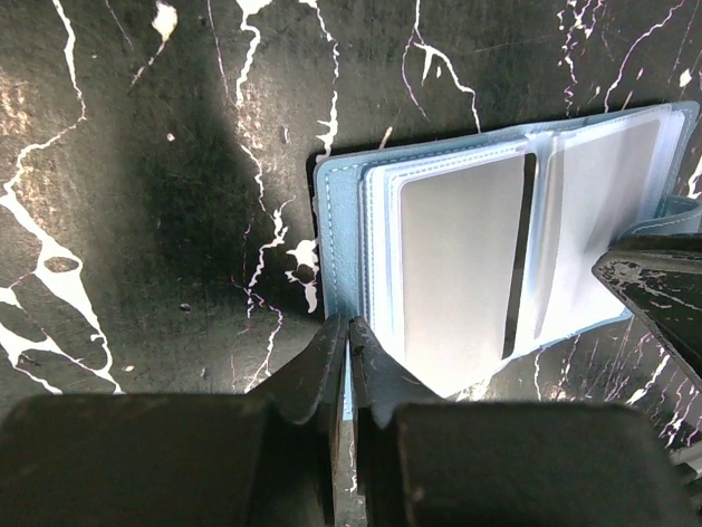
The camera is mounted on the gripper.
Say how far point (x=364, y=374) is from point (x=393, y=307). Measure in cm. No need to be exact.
6 cm
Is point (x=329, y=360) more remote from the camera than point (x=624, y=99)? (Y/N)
N
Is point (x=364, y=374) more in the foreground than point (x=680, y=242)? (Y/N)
Y
